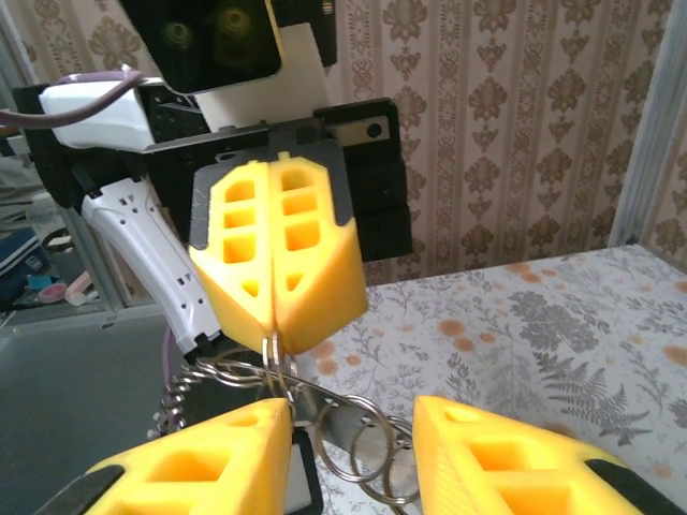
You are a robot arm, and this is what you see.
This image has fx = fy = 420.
How far is the surface at (33, 483) from me, looking through this camera in cm? Return JSON. Answer: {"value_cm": 49}
How far does the surface at (488, 237) lie from the point of view of this shot in cm? Return JSON. Answer: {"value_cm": 84}
Estimate the distance from the camera to the surface at (546, 88). Report lengths in cm. Return JSON. Answer: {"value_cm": 71}
From this vantage point, how far off is the surface at (89, 372) in cm? Return JSON. Answer: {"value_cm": 64}
Give me the depth of the surface at (646, 249). Report lengths in cm. Return JSON. Answer: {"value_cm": 81}
What's the 3D distance the surface at (646, 249) to the surface at (546, 88) in cm? Return JSON. Answer: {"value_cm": 38}
i need the depth for the surface at (300, 329)
Report lengths in cm. Return JSON. Answer: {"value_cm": 11}
Camera distance of the surface at (190, 176) in cm? Return JSON. Answer: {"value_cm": 16}
